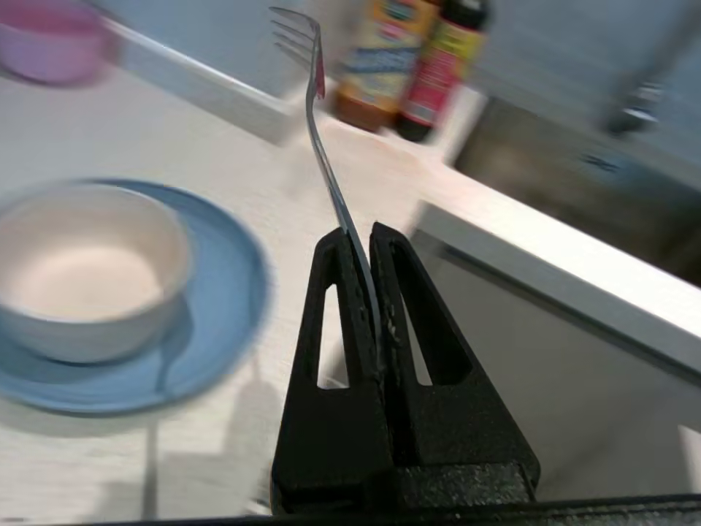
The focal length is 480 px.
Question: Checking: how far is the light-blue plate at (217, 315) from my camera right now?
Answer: Its depth is about 12.2 in.

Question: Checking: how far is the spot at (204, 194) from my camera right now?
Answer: Its depth is about 16.1 in.

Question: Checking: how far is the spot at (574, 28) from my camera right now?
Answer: Its depth is about 35.4 in.

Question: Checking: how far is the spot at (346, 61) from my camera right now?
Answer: Its depth is about 22.0 in.

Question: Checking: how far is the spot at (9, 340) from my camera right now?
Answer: Its depth is about 9.9 in.

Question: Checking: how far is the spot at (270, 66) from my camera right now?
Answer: Its depth is about 19.0 in.

